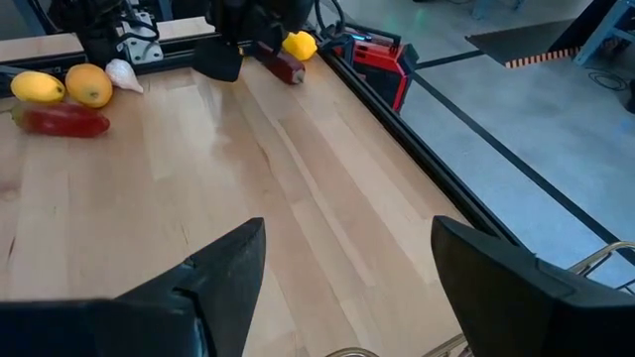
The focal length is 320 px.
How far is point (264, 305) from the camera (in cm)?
31.5
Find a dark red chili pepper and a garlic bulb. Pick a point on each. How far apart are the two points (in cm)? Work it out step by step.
Dark red chili pepper: at (61, 119), depth ~ 42.8 cm
Garlic bulb: at (120, 72), depth ~ 50.0 cm
Gap in the image plane ~ 9.3 cm
Depth gap = 50.0 - 42.8 = 7.2 cm
Total distance = sqrt(gap in the image plane**2 + depth gap**2) = sqrt(9.3**2 + 7.2**2) = 11.8 cm
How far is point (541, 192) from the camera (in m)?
1.589
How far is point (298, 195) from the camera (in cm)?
40.6
